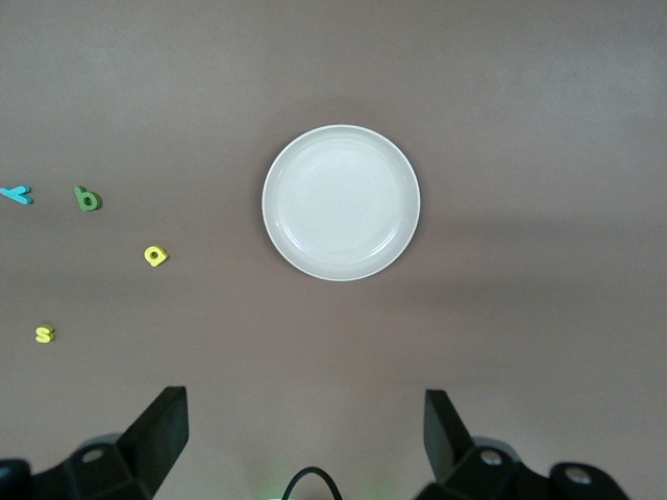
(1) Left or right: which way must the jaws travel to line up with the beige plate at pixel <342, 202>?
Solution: That's right.
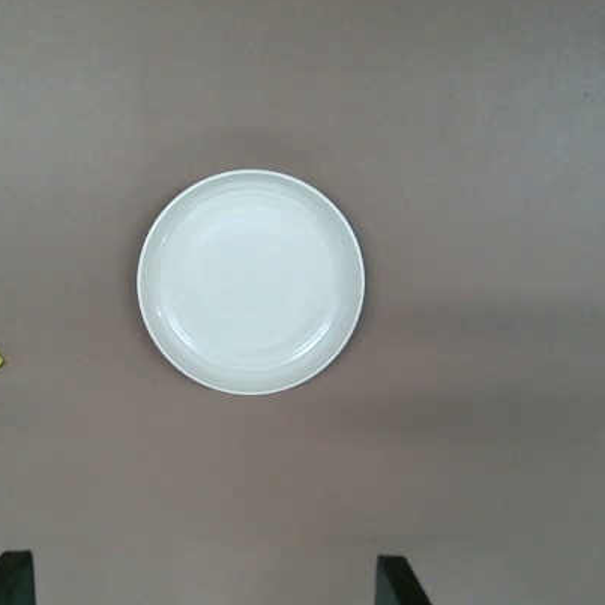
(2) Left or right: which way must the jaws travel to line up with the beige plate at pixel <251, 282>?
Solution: That's right.
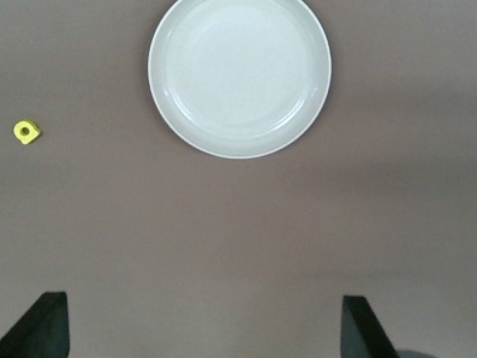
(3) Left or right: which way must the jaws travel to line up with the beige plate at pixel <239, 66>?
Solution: That's right.
